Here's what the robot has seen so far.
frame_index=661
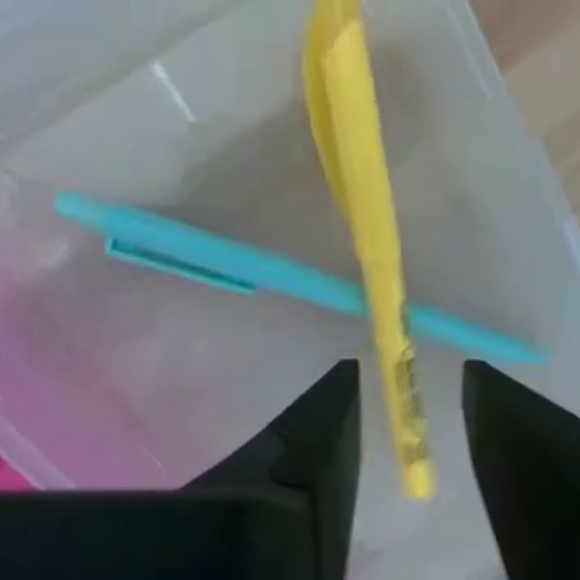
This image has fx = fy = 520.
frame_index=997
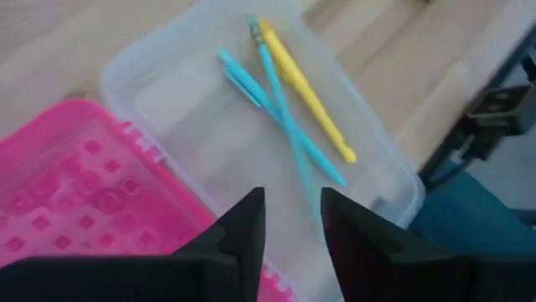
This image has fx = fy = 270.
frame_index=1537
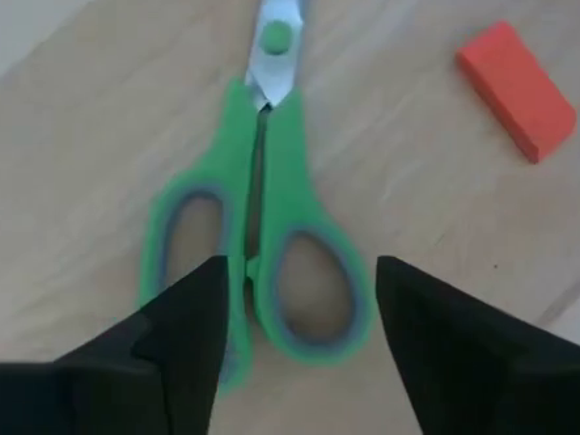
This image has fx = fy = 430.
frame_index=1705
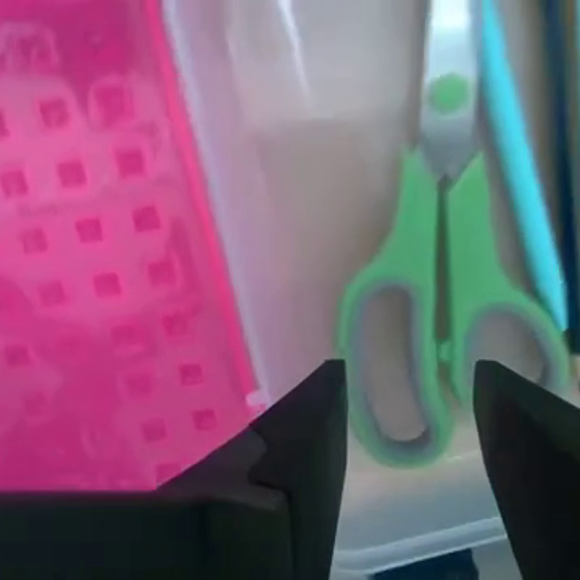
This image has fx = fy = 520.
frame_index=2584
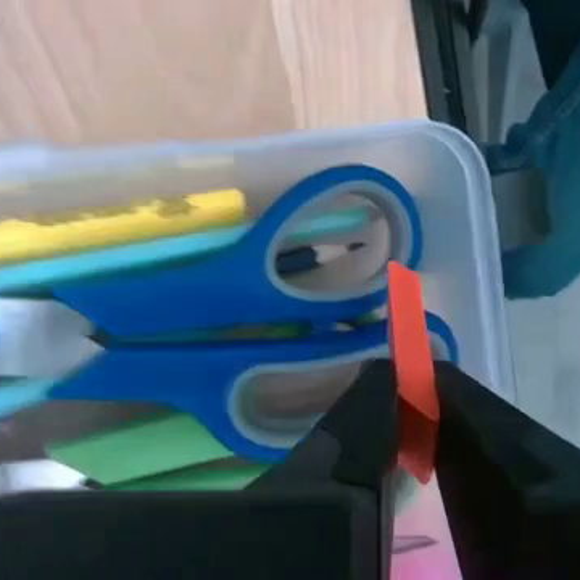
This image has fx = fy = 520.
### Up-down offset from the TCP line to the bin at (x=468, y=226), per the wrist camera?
Up 25 millimetres.

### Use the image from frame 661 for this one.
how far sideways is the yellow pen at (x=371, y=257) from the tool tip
Left 9 millimetres.

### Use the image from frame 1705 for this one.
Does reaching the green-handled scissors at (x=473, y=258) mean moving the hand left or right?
Right.

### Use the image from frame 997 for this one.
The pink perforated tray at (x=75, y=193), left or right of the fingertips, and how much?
Left 128 millimetres.

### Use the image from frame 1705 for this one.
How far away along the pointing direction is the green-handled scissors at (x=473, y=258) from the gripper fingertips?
Approximately 53 millimetres.

